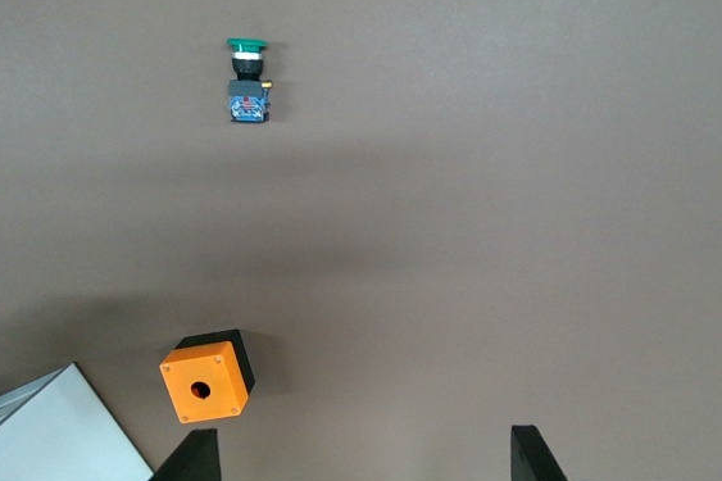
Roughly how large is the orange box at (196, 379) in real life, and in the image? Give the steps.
Real size ≈ 9.0 cm
Endpoints: (167, 387), (249, 367)
Size in the image = √((249 - 167)² + (387 - 367)²) = 84 px
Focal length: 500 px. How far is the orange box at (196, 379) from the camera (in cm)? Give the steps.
Depth = focal length · real size / size in the image = 500 · 9.0 / 84 = 53.6 cm
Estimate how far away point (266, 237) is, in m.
0.559
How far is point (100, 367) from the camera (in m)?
0.608
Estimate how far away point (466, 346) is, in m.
0.601
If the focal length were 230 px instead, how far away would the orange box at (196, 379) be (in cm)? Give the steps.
Depth = focal length · real size / size in the image = 230 · 9.0 / 84 = 24.6 cm
